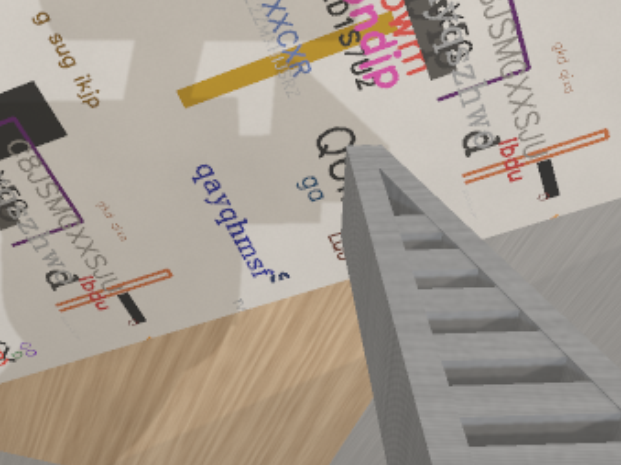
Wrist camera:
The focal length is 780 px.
Prompt: Is the spot at 609,32 leftward or rightward of the gripper?
(A) right
(B) left
Response: A

Prompt: Is the spot at 460,105 leftward or rightward of the gripper?
(A) right
(B) left
Response: A

Prompt: Along the direction of approach, how far does the spot at 460,105 lie ahead of the tips?
(A) 0.154 m
(B) 0.050 m
(C) 0.088 m
Response: C

Prompt: With 0.04 m more along my pointing direction, would I still be short of the spot at 609,32?
(A) No
(B) Yes
Response: B

